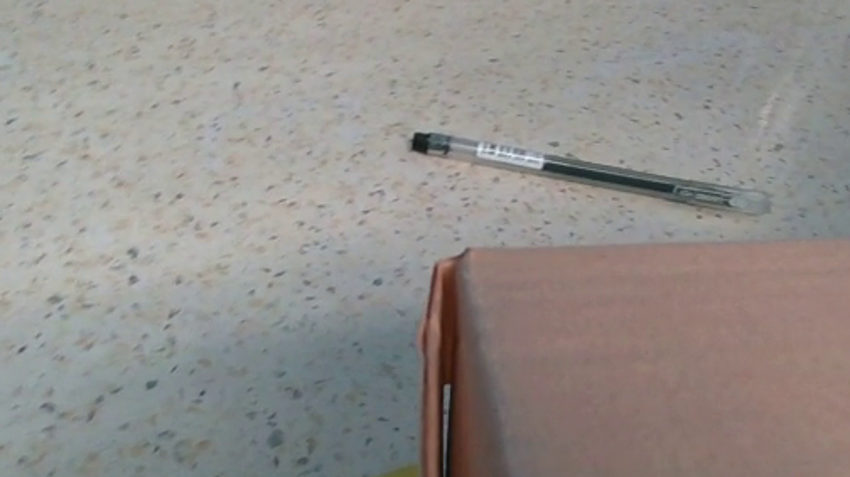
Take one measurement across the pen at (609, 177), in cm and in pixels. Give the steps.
Physical size ≈ 14.9 cm
Opposite edges: (411, 141), (770, 206)
Apparent size = sqrt((770 - 411)^2 + (206 - 141)^2) = 365 px
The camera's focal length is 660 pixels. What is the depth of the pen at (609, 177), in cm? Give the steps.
Distance from the camera = focal length * physical size / apparent size = 660 * 14.9 / 365 = 26.9 cm
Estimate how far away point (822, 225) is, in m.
0.27
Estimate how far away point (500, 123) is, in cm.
28.7
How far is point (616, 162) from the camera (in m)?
0.28
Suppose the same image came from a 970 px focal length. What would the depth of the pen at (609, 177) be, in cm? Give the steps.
Distance from the camera = focal length * physical size / apparent size = 970 * 14.9 / 365 = 39.6 cm
